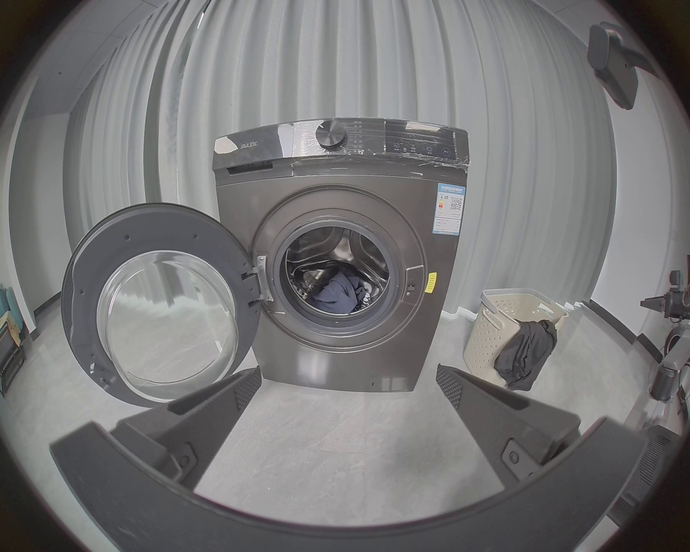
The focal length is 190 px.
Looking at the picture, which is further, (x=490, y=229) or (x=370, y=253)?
(x=490, y=229)

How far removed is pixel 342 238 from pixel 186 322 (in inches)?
22.20

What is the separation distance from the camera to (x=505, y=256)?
952 millimetres

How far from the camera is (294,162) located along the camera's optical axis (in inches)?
13.66

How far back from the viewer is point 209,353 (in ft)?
1.227

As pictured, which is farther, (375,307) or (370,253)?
(370,253)

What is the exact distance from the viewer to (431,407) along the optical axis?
56.8cm

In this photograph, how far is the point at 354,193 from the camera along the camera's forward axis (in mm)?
377

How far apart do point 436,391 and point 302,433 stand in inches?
20.84

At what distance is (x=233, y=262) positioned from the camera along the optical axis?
0.378 m

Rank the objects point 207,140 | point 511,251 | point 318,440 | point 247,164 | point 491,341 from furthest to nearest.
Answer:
point 511,251 → point 207,140 → point 491,341 → point 318,440 → point 247,164

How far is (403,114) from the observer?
2.195ft

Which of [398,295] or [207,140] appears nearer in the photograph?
[398,295]

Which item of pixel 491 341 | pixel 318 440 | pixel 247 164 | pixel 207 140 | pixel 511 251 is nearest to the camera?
pixel 247 164

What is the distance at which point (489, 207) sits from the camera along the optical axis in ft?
2.818

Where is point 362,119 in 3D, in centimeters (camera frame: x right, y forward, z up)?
(3.5, 31.0, 31.9)

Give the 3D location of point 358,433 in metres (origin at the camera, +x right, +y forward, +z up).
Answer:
(0.042, 0.498, -0.524)

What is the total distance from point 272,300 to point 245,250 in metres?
0.159

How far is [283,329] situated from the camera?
0.540 m

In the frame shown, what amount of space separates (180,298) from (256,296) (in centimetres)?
18.3

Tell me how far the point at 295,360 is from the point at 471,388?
24.44 inches

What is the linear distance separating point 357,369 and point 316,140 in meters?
0.651

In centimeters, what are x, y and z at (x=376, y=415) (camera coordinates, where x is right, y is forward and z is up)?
(11.1, 55.9, -49.8)
